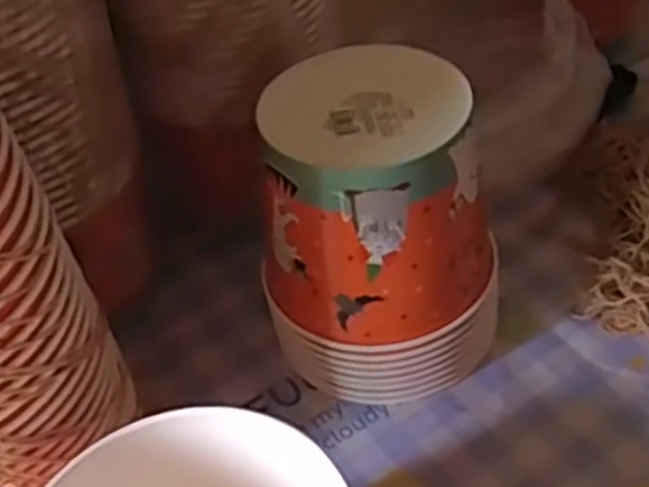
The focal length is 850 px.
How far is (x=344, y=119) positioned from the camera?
0.525m

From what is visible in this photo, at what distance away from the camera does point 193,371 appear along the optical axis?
2.086ft

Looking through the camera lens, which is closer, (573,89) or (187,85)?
(187,85)

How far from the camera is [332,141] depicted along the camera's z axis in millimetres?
509

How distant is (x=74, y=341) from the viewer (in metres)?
0.460

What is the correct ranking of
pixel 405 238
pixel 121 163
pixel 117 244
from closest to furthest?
pixel 405 238
pixel 121 163
pixel 117 244

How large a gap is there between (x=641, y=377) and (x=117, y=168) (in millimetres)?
379

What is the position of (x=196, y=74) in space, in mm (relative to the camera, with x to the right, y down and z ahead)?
(-89, -117, 597)

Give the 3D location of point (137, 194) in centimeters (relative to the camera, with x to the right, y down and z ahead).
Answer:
(-13.9, -3.6, 63.7)

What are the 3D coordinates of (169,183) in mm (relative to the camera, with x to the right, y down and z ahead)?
(-120, -47, 667)

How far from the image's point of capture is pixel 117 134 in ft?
1.794

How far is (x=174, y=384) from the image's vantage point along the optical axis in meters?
0.629

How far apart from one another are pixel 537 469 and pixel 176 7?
0.378 meters

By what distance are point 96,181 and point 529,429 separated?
323 millimetres

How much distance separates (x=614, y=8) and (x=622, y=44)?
0.168 feet

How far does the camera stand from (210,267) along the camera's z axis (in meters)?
0.691

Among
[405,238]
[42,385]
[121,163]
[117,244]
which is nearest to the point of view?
[42,385]

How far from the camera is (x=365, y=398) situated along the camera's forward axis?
595 millimetres

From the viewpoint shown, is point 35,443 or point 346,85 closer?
point 35,443

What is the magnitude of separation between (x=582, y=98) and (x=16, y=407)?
0.485 m

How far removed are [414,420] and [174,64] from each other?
0.969 feet

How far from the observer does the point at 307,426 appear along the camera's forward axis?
589mm

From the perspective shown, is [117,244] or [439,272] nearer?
[439,272]
